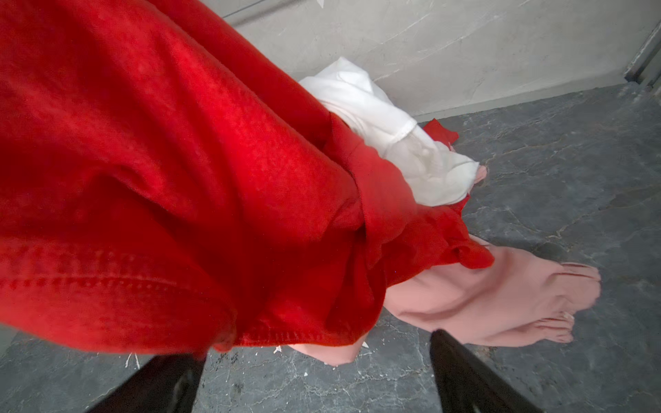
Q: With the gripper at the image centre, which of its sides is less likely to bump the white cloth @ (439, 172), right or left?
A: left
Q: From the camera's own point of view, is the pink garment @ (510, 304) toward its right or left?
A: right
